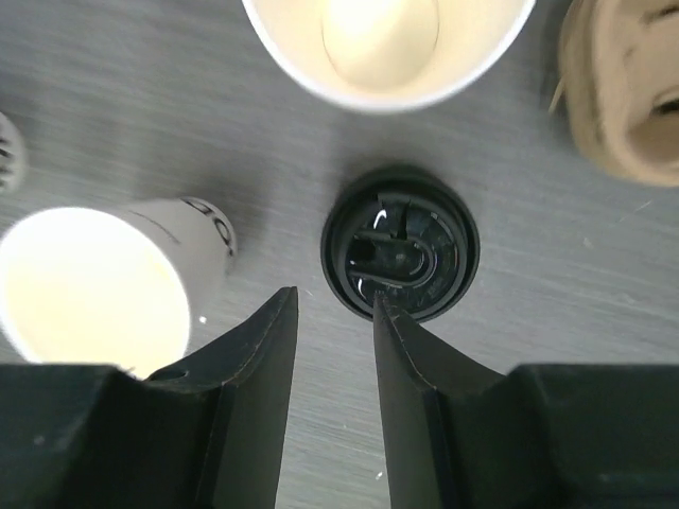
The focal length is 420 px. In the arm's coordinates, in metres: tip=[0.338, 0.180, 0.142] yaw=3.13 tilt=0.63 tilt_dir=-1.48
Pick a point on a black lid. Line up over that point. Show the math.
Black lid: at (399, 233)
Spot straight below the gripper: (346, 253)
Offset right in the image: about 0.028 m
Offset up in the image: about 0.010 m
Image right, in the arm's axes = (cos(yaw), sin(yaw)) = (cos(3.13), sin(3.13)) = (-1.000, 0.012)
Image up, in the arm's axes = (-sin(yaw), cos(yaw)) = (-0.012, -1.000)
Move = offset right * image right + offset up * image up = 0.028 * (-1.000, 0.012) + 0.010 * (-0.012, -1.000) = (-0.028, -0.010) m
New position = tip + move = (0.338, 0.180) + (-0.028, -0.010) = (0.310, 0.170) m
Length of the move = sqrt((-0.028)^2 + (-0.010)^2) = 0.030 m
Lined up before moving (within 0.02 m)? 0.030 >= 0.02, so no
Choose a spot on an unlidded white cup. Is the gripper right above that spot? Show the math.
Unlidded white cup: at (109, 286)
Spot straight below the gripper: (346, 253)
Offset right in the image: about -0.096 m
Offset up in the image: about -0.003 m
Image right, in the arm's axes = (cos(yaw), sin(yaw)) = (cos(3.13), sin(3.13)) = (-1.000, 0.012)
Image up, in the arm's axes = (-sin(yaw), cos(yaw)) = (-0.012, -1.000)
Move = offset right * image right + offset up * image up = -0.096 * (-1.000, 0.012) + (-0.003) * (-0.012, -1.000) = (0.096, 0.002) m
New position = tip + move = (0.338, 0.180) + (0.096, 0.002) = (0.434, 0.182) m
Length of the move = sqrt(0.096^2 + 0.002^2) = 0.096 m
Lined up (within 0.02 m)? 0.096 >= 0.02, so no
